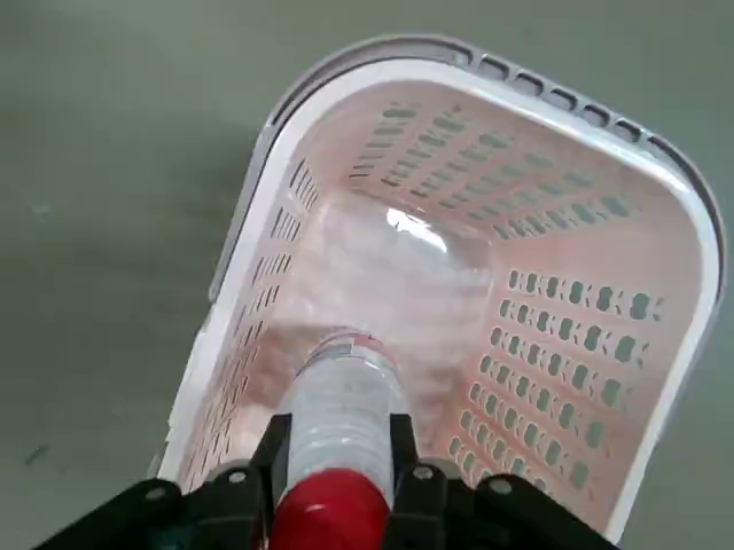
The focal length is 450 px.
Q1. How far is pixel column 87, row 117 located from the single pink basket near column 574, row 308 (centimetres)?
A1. 33.9 cm

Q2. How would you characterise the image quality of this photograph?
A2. The image is somewhat soft and grainy, with a bright reflection visible on the bottom of the basket.

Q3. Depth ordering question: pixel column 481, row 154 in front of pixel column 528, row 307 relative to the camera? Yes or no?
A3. yes

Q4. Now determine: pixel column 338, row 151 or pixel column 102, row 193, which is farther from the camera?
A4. pixel column 102, row 193

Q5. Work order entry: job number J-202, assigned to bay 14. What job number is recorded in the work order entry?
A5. The recorded job number is J-202.

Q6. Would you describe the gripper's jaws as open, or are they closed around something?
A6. Closed around an object

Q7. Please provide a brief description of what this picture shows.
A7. A black gripper holds a clear bottle with a red cap over a pale pink plastic basket with perforated sides, which rests on a greenish-grey surface.

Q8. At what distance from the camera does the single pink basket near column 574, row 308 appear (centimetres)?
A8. 25.4 cm

